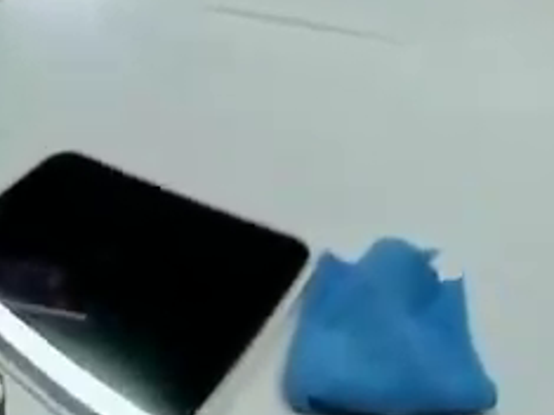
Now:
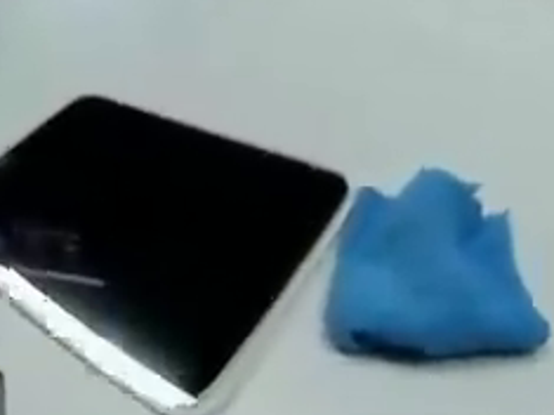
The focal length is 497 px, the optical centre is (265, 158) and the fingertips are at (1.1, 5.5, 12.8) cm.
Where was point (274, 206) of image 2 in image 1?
[239, 268]
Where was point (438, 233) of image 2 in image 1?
[394, 301]
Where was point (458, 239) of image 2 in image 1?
[413, 306]
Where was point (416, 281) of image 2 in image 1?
[371, 347]
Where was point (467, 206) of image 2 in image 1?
[424, 274]
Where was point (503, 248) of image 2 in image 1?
[457, 314]
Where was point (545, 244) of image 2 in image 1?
[507, 295]
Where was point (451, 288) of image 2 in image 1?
[405, 355]
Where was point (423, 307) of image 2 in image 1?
[377, 373]
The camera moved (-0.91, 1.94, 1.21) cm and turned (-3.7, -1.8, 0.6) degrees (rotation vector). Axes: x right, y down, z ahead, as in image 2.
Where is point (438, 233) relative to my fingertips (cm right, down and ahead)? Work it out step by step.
Match in image 1: (394, 301)
Lens distortion: too large to triangulate
Depth ≈ 21.6 cm
Right of the camera ≈ 7.9 cm
Down from the camera ≈ 3.4 cm
From the fingertips = (right, down, depth) - fingertips = (7.9, 3.4, 21.6) - (1.1, 5.5, 12.8) = (6.8, -2.1, 8.8) cm
If I closed now, would that point be between the fingertips? no
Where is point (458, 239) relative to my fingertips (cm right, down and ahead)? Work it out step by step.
Match in image 1: (413, 306)
Lens distortion: too large to triangulate
Depth ≈ 21.6 cm
Right of the camera ≈ 8.9 cm
Down from the camera ≈ 3.7 cm
From the fingertips = (right, down, depth) - fingertips = (8.9, 3.7, 21.6) - (1.1, 5.5, 12.8) = (7.8, -1.8, 8.8) cm
If I closed now, would that point be between the fingertips? no
